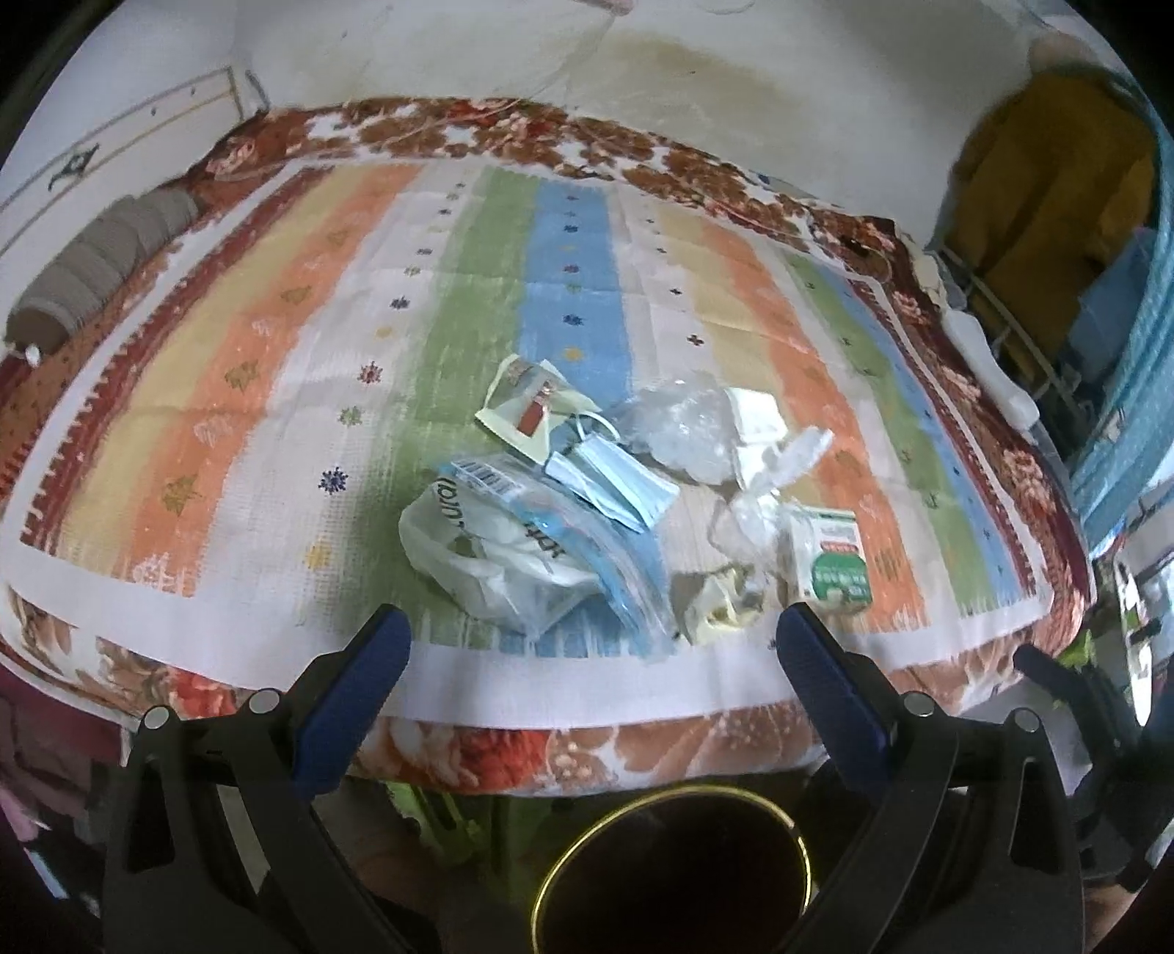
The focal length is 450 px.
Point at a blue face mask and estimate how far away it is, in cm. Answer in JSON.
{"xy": [596, 468], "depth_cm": 31.9}
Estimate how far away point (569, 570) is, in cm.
23.3
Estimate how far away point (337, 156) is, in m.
0.622
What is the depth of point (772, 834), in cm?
29.1
